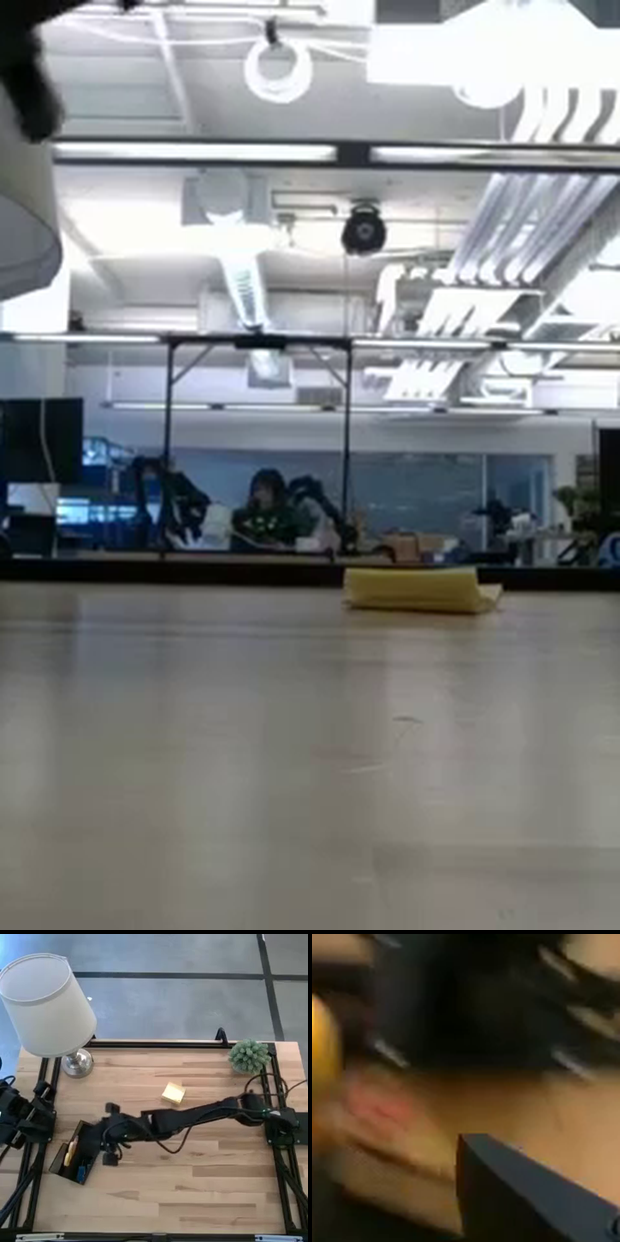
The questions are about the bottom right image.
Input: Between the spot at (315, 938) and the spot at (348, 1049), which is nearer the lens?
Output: the spot at (348, 1049)
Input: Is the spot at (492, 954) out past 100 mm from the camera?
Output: yep
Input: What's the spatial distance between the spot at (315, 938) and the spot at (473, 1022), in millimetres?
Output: 140 mm
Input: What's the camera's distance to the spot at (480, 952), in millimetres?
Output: 344 mm
